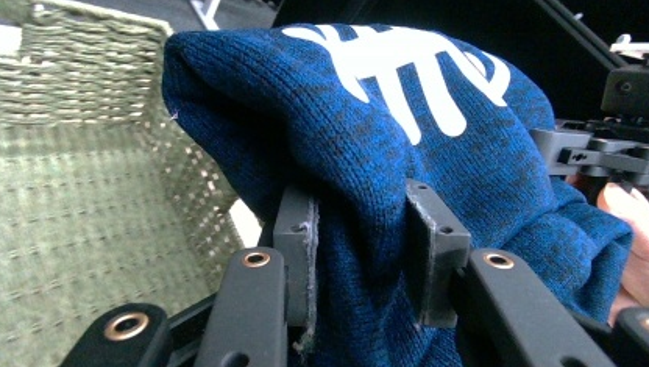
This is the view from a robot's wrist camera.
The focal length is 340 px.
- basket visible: Yes.
